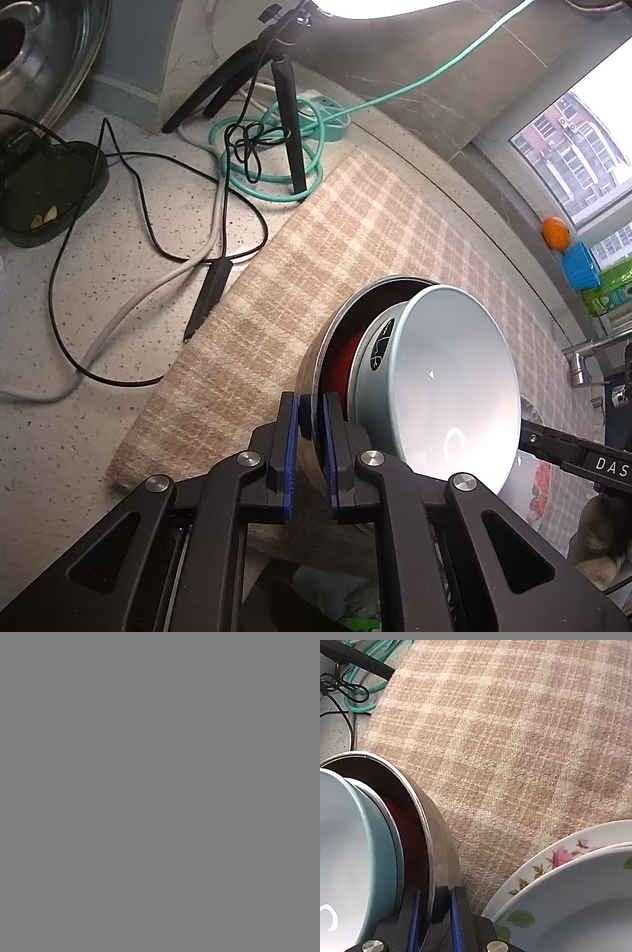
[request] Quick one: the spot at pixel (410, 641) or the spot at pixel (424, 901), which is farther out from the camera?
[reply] the spot at pixel (410, 641)
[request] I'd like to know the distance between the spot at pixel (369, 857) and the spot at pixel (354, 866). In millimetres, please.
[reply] approximately 35 millimeters
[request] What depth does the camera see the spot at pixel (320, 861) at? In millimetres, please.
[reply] approximately 131 millimeters
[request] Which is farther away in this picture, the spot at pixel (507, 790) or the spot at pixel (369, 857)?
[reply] the spot at pixel (507, 790)
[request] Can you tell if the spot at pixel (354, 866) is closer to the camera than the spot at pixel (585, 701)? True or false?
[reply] true
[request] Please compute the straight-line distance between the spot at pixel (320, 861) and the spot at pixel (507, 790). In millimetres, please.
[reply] approximately 136 millimeters
